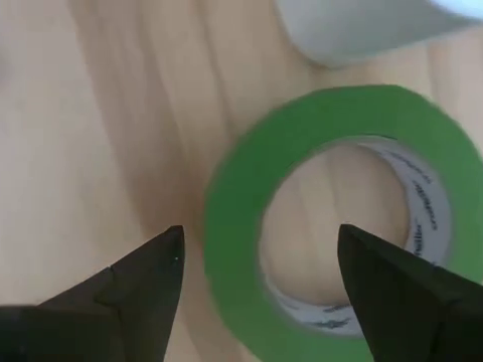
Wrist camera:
1. Need the left-right offset of the green tape roll seen at (x=352, y=210) wrt the fingertips. Report lengths in centimeters.
4.5cm right
2. Suppose you drive the end effector forward by 2cm. Would you still come up short of the green tape roll seen at (x=352, y=210)?
yes
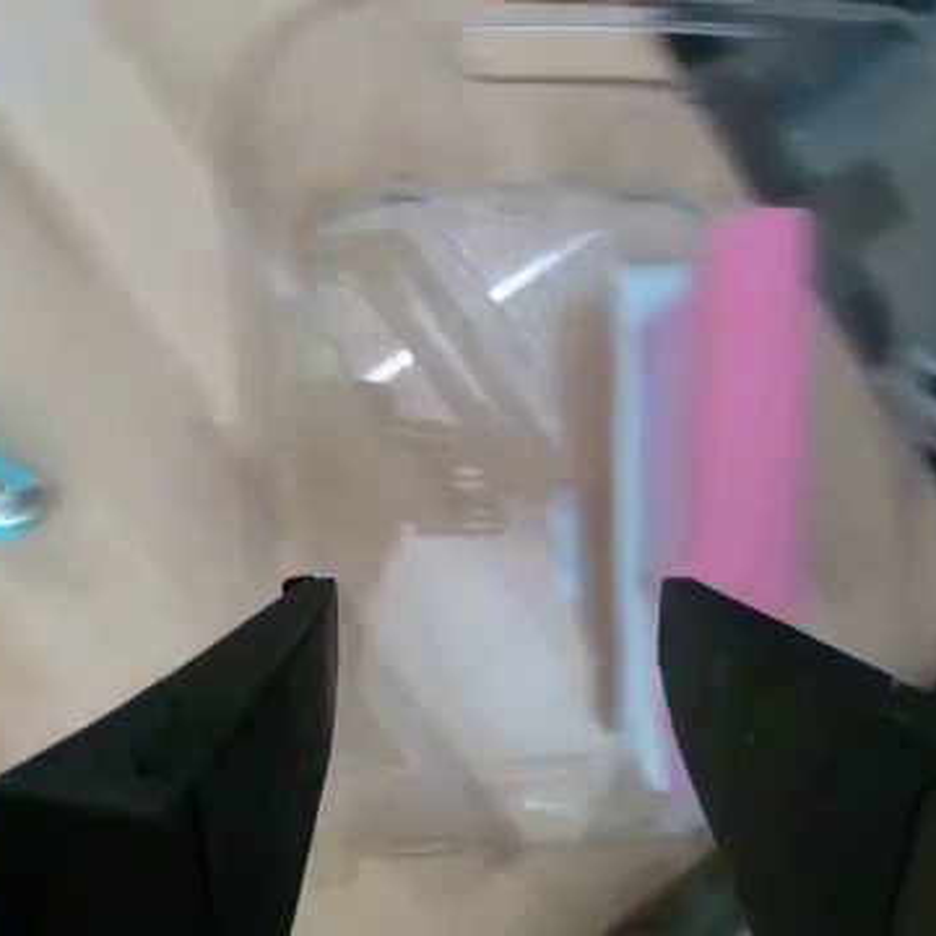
3. Need the left-right offset of the pink stapler seen at (x=747, y=445) wrt the fingertips. Report lengths in centimeters.
7.5cm right
4. Suppose you drive the end effector forward by 5cm. Would you still come up short of the pink stapler seen at (x=747, y=445)?
yes
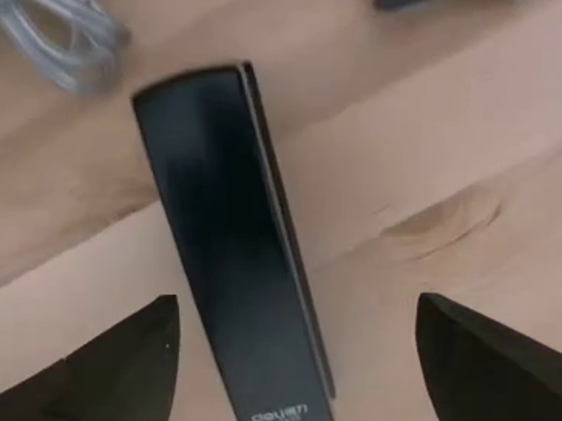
5. Need the left-right offset of the black stapler wrt the fingertips. Report lengths in centimeters.
1.6cm left
6. Suppose you drive the end effector forward by 3.7cm. Would you still come up short of the black stapler?
no
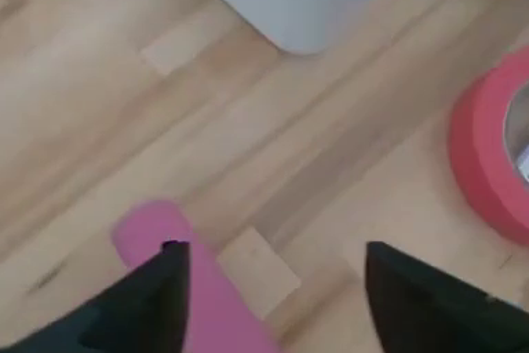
7. Need the left-right offset of the long pink plastic stapler seen at (x=210, y=315) wrt the fingertips. Report lengths in centimeters.
2.2cm left
8. Suppose you drive the end effector forward by 12cm. Would you still come up short of the long pink plastic stapler seen at (x=210, y=315)?
no
